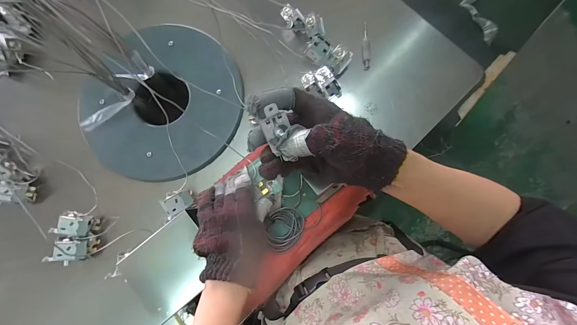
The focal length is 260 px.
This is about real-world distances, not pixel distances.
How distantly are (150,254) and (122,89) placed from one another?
1.592 ft

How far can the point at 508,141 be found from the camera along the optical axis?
55.21 inches

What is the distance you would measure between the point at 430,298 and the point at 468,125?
1.390 meters

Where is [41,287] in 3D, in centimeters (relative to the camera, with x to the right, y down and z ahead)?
(-52.1, 26.2, 55.2)

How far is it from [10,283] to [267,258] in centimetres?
52.5

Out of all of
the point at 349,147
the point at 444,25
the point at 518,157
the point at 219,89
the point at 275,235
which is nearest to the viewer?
the point at 349,147

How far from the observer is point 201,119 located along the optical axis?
19.75 inches

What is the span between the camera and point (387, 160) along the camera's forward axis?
266 millimetres

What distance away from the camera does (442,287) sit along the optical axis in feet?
0.759

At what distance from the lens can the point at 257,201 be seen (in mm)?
402

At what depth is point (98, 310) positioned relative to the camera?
61.1 cm

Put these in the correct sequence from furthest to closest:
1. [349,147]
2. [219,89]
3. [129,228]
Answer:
[129,228] > [219,89] > [349,147]

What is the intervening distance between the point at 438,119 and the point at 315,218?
11.78 inches

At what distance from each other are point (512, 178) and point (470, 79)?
1209 mm

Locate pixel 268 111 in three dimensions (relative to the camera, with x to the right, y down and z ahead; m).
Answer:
(-0.020, -0.051, 0.264)

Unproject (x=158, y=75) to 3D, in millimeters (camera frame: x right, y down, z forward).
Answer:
(-258, -173, 519)

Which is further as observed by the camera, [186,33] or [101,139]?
[186,33]

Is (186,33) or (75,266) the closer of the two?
(186,33)

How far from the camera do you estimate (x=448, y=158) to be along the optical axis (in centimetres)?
136.3

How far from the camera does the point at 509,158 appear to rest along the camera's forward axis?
1354 millimetres

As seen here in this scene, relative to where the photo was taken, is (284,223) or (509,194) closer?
(509,194)

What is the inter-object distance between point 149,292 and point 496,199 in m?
0.794

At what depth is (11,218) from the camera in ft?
1.786
